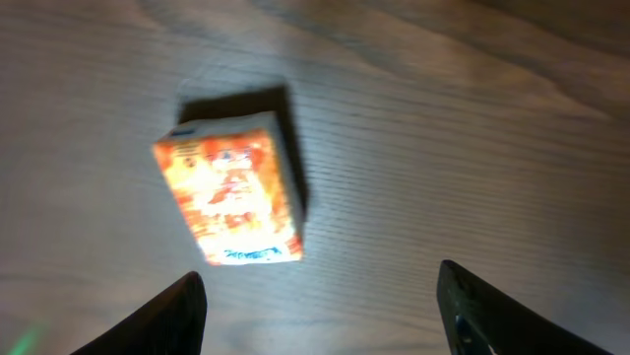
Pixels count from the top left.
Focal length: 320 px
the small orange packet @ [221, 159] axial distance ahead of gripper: 0.051 m
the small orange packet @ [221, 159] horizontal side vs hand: Left
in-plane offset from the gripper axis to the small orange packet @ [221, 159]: 0.037 m left / 0.023 m up
